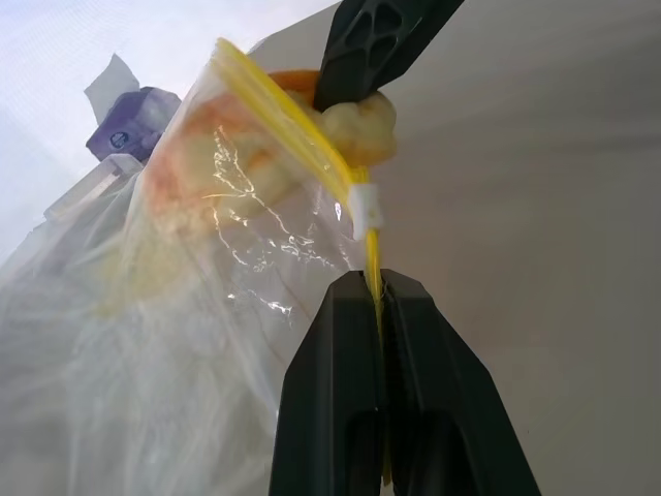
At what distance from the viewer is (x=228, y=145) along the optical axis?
136mm

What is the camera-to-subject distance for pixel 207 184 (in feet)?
0.475

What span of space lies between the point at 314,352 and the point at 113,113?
59.3cm

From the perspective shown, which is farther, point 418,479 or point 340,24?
point 340,24

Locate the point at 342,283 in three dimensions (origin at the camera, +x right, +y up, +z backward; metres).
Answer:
(0.002, -0.007, -0.085)

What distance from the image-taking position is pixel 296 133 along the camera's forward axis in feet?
0.363

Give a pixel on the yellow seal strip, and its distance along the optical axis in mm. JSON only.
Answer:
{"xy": [294, 119], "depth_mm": 110}

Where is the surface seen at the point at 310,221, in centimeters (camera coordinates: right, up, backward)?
(-0.7, 1.0, -13.6)

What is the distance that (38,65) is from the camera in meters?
0.648

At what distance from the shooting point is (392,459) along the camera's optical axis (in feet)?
0.223

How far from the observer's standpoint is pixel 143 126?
0.542 metres

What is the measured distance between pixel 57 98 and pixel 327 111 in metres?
0.755

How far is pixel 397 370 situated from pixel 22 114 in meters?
0.822

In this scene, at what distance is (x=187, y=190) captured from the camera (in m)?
0.148

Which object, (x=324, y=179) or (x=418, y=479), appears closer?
(x=418, y=479)

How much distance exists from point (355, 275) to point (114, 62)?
1.964 feet

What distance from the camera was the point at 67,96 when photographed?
68.3cm

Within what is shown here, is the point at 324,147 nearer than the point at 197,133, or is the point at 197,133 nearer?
the point at 324,147
